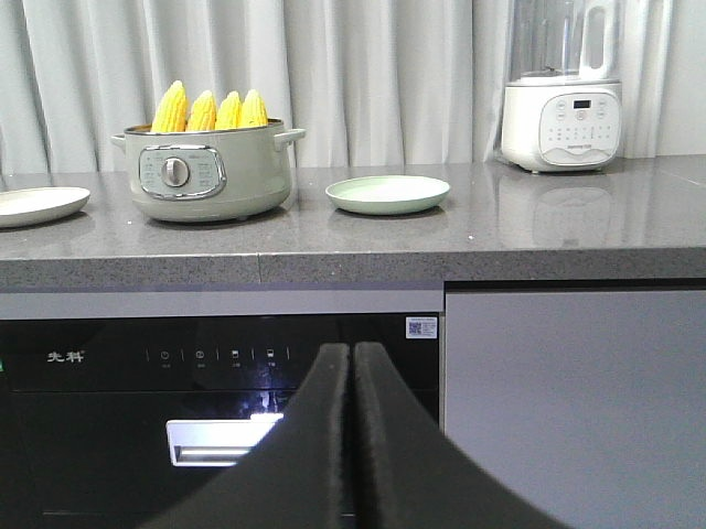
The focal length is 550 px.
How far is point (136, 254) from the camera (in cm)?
68.4
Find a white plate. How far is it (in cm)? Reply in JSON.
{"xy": [388, 187], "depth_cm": 99.6}
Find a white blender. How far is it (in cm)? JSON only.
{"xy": [563, 115], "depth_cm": 104.8}
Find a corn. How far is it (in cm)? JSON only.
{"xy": [170, 116], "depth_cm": 87.0}
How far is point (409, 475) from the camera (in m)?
0.070
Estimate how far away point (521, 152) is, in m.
1.115
